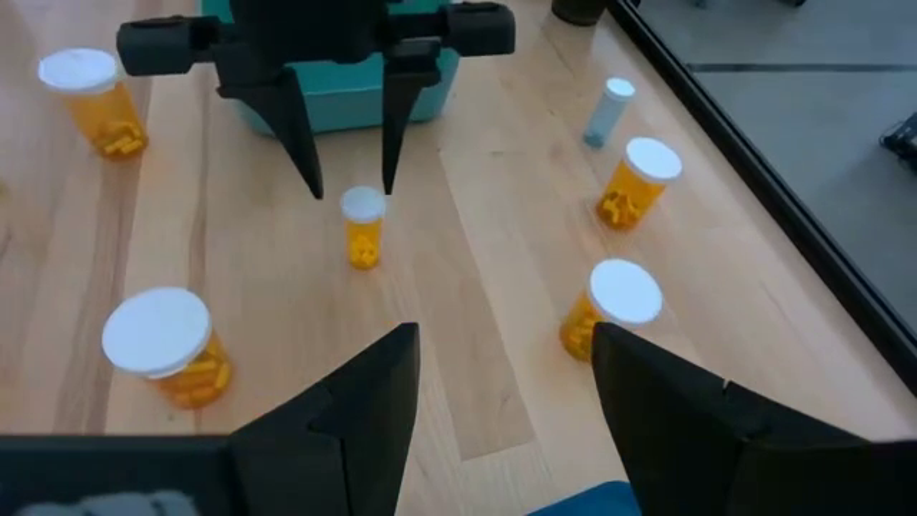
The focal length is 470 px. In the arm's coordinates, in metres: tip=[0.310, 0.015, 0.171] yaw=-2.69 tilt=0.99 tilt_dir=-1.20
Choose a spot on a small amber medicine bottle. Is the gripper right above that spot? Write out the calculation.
Small amber medicine bottle: at (363, 228)
Spot straight below the gripper: (437, 486)
Offset right in the image ≈ -0.057 m
Offset up in the image ≈ 0.139 m
Image right, in the arm's axes = (cos(yaw), sin(yaw)) = (cos(-2.69), sin(-2.69)) = (-0.900, -0.436)
Image up, in the arm's axes = (-sin(yaw), cos(yaw)) = (0.436, -0.900)
Move = offset right × image right + offset up × image up = -0.057 × (-0.900, -0.436) + 0.139 × (0.436, -0.900) = (0.112, -0.100) m
Goal = tip + move = (0.310, 0.015) + (0.112, -0.100) = (0.422, -0.085) m
Length of the move = √(0.112² + (-0.100)²) = 0.150 m
Lined up (within 0.02 m)? 0.150 ≥ 0.02, so no
